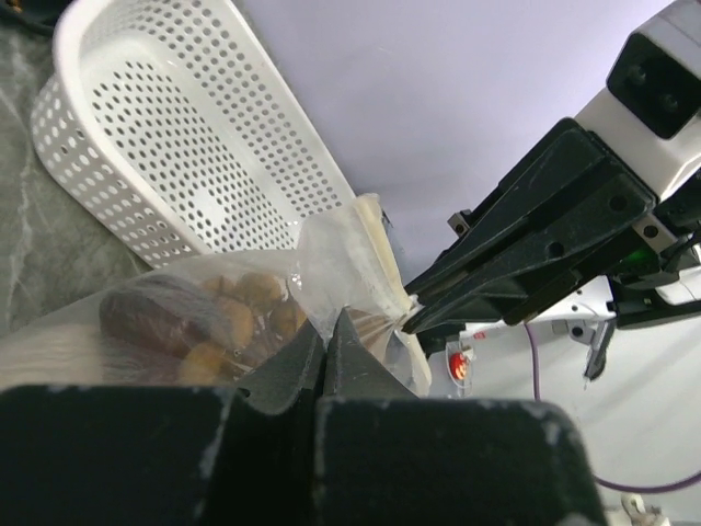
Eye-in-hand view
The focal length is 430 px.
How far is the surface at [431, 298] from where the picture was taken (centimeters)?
20.8 cm

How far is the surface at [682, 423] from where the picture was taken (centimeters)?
138.4 cm

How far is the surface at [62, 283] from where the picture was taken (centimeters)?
28.5 cm

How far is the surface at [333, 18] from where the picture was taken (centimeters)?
62.2 cm

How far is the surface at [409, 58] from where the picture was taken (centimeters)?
64.9 cm

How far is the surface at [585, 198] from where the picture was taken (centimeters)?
19.9 cm

